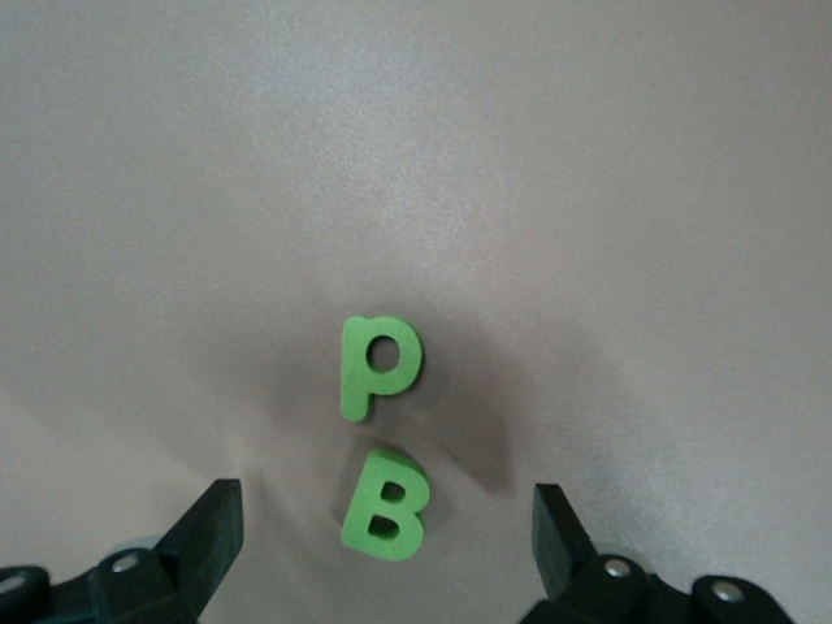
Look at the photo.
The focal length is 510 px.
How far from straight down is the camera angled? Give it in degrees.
Approximately 3 degrees.
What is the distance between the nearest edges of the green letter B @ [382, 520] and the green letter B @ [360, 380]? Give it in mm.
Approximately 11 millimetres.
